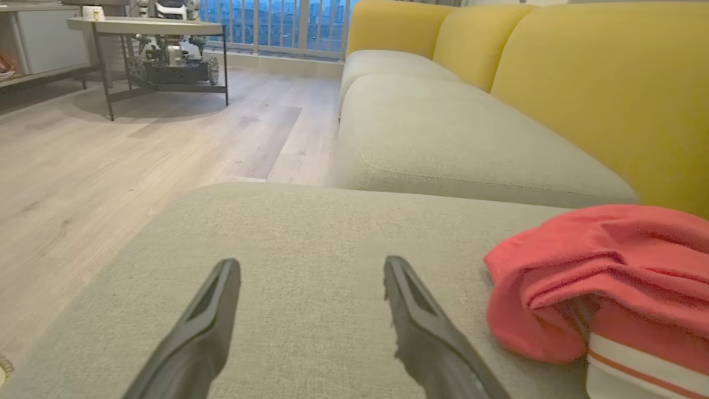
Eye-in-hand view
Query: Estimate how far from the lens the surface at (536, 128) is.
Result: approximately 40.1 inches
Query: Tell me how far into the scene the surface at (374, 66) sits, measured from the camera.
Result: approximately 70.2 inches
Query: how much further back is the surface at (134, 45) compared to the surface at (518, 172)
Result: approximately 63.5 inches
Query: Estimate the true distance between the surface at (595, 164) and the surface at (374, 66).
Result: approximately 46.6 inches
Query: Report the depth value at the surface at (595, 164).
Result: approximately 32.3 inches
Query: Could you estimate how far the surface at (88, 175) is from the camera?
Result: approximately 47.2 inches
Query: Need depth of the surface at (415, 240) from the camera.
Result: approximately 15.1 inches
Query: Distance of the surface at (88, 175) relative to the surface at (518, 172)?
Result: approximately 52.7 inches
